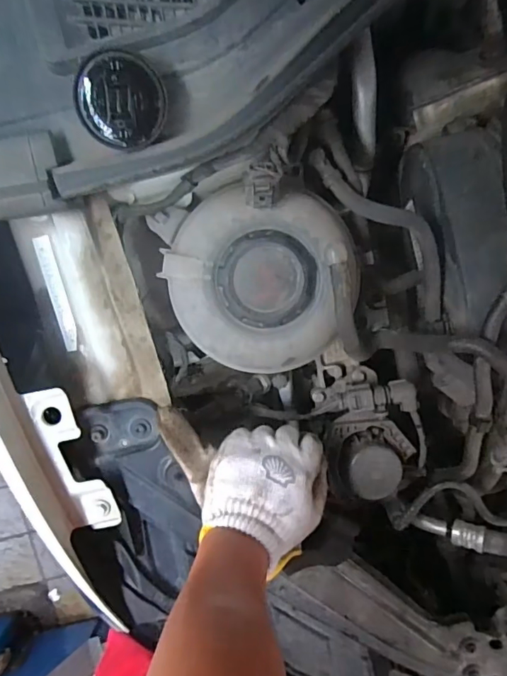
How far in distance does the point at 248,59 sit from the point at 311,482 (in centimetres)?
35.3

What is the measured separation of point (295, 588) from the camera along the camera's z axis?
1.675 ft

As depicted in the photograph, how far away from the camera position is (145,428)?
1.565ft

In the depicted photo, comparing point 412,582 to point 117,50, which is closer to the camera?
point 117,50

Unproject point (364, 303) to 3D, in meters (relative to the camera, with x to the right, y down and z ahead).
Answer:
(0.130, -0.040, 0.565)

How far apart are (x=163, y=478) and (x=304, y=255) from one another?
258mm

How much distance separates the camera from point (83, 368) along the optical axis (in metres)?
0.472

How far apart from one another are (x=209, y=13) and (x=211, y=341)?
0.248 metres

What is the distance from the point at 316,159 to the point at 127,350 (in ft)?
0.819

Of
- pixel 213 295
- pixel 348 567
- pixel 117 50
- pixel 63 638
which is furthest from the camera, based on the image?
pixel 63 638

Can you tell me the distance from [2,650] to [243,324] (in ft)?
4.924

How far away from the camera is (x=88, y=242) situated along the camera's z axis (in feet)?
1.399

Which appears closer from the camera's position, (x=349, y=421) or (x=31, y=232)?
(x=31, y=232)

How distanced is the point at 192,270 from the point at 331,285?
0.392 ft

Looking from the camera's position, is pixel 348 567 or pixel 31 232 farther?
pixel 348 567

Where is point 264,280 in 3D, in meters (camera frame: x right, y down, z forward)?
(0.009, -0.049, 0.405)

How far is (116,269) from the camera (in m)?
0.425

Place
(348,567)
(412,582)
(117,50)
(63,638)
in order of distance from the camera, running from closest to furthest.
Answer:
(117,50)
(348,567)
(412,582)
(63,638)

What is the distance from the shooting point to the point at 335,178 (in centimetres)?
43.4

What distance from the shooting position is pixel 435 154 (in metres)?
0.480

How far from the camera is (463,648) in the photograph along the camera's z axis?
1.746ft

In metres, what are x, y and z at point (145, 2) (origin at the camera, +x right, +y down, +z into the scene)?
(-0.075, -0.232, 0.334)

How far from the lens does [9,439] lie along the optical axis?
0.415 m
